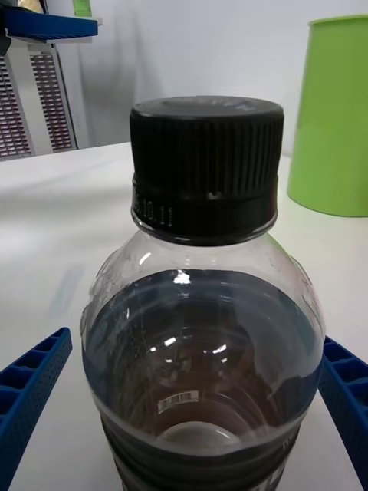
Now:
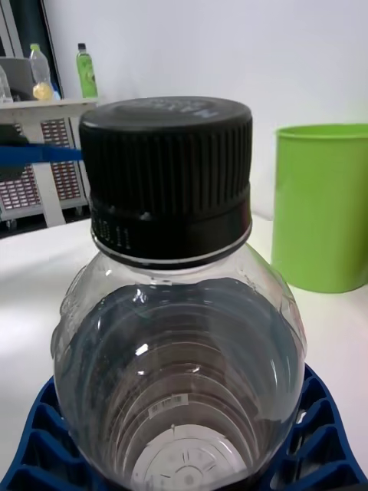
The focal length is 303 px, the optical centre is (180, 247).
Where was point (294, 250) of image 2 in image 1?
[314, 168]
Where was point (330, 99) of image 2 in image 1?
out of view
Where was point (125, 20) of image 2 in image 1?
out of view
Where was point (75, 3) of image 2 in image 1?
out of view
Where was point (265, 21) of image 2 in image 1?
out of view
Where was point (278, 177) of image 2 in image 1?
[305, 81]
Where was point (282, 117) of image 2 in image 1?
[305, 29]
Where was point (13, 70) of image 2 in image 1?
out of view
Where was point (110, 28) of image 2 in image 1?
out of view
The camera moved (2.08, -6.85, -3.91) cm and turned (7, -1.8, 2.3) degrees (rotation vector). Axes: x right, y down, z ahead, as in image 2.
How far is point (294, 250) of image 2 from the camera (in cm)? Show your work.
Same point in image 1: (314, 168)
Lens distortion: small
Corrected for the turn = (314, 168) rotated by (-7, 1.8, -2.3) degrees = (319, 200)
Disparity in y = 200 - 250 = -50 px
Pixels from centre = 200 - 247 = -47 px
Depth = (focal length * move down - pixels from centre * move ahead) / disparity = (303 * (-6.85) - (-47) * (-3.91)) / (-50) = (-2075.55 - 183.77) / (-50) = -2259.32 / (-50) = 45.2 cm
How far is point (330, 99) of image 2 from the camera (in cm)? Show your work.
Same point in image 1: out of view, so can't triangulate
Depth by eye ≈ 51.3 cm
